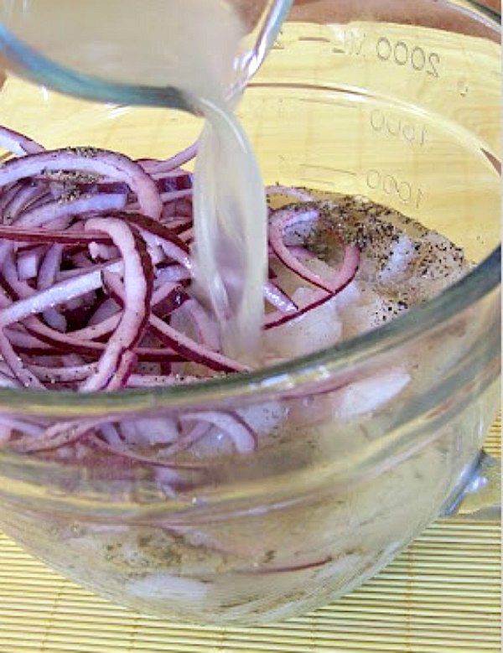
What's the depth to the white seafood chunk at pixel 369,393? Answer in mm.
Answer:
~436 millimetres
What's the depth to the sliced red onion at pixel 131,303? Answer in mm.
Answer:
~523 millimetres
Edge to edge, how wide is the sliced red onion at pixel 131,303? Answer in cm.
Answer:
~0.8 centimetres
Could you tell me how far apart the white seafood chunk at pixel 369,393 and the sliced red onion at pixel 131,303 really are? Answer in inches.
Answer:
~4.6 inches
